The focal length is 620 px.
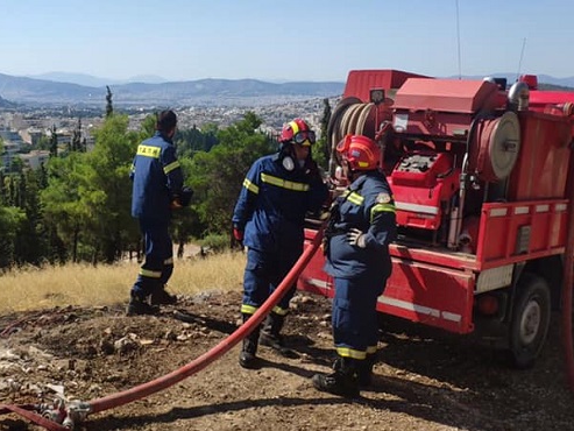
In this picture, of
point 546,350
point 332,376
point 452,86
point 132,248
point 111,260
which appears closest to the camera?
point 332,376

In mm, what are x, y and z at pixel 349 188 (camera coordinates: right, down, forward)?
(486, -212, 4811)

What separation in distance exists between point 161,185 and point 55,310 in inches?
81.5

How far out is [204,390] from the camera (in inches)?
184

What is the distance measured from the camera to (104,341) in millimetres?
5348

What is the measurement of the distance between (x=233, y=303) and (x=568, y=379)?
3665 millimetres

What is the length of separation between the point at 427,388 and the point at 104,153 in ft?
87.2

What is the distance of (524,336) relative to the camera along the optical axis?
5962mm

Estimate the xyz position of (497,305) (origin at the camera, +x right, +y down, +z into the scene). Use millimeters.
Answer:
(1868, 800, 5549)

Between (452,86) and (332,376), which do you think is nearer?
(332,376)

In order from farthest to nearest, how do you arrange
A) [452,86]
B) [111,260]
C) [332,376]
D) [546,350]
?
[111,260] → [546,350] → [452,86] → [332,376]

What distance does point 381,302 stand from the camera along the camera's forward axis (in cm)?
546

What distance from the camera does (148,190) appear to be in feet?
20.7

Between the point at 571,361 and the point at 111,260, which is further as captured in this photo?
the point at 111,260

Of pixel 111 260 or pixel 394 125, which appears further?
pixel 111 260

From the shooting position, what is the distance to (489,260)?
5122mm

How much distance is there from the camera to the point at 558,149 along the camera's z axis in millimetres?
6081

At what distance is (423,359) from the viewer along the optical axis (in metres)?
6.10

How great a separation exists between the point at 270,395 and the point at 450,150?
2.81 metres

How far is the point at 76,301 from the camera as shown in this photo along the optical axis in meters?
8.27

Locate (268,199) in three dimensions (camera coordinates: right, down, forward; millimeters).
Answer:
(-158, -133, 5255)

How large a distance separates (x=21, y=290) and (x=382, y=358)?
20.1 feet

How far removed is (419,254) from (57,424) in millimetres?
3103
